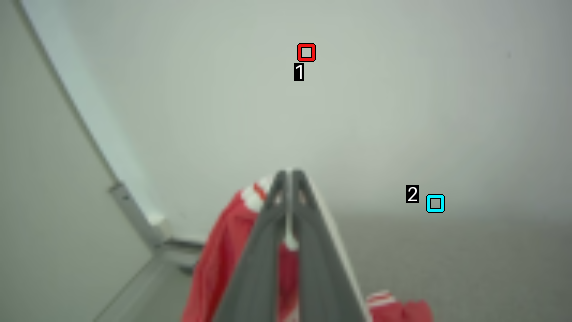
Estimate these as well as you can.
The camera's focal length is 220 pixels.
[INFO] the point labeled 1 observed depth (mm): 425
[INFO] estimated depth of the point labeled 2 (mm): 481
